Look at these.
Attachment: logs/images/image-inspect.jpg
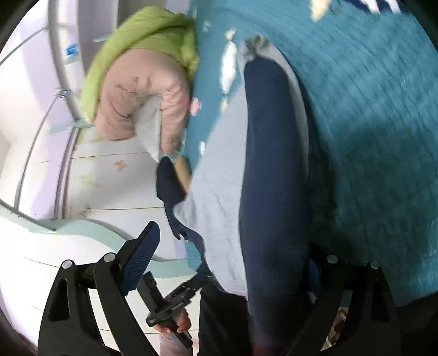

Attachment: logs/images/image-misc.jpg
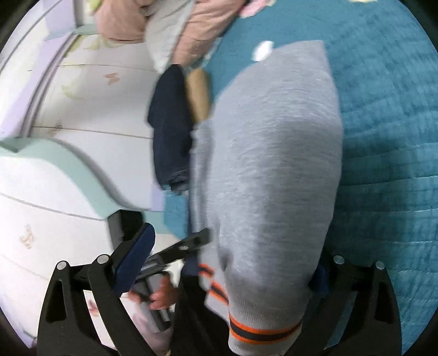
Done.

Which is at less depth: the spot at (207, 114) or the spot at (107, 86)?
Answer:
The spot at (207, 114)
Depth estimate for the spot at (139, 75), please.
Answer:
70.9 centimetres
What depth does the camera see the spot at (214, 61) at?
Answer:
34.1 centimetres
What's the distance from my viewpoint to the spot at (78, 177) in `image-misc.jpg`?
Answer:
56.7 centimetres
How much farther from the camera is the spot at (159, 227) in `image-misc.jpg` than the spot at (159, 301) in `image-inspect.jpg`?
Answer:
43.9 centimetres
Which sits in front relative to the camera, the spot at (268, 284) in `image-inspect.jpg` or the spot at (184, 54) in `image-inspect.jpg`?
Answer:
The spot at (268, 284) in `image-inspect.jpg`
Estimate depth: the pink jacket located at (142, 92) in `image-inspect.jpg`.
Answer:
48.0 centimetres
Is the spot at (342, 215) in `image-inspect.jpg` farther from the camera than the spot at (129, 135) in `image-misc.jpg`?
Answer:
Nope
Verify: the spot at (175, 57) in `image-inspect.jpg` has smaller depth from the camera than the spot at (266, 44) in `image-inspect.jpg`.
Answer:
Nope
